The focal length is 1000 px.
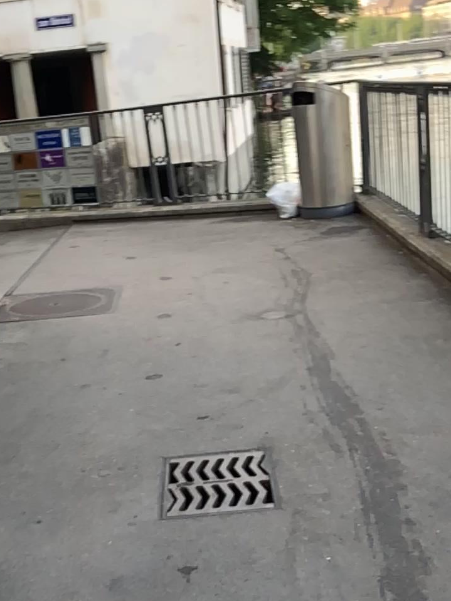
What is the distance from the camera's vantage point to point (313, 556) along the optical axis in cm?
287

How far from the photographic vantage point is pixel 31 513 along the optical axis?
3324 millimetres

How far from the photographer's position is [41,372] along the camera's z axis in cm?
494

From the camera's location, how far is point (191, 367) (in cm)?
484

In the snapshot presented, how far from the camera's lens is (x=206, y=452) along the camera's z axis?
376 cm

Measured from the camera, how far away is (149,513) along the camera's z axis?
3.26 m

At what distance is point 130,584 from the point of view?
279 centimetres

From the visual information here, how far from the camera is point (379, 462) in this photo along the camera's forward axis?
138 inches
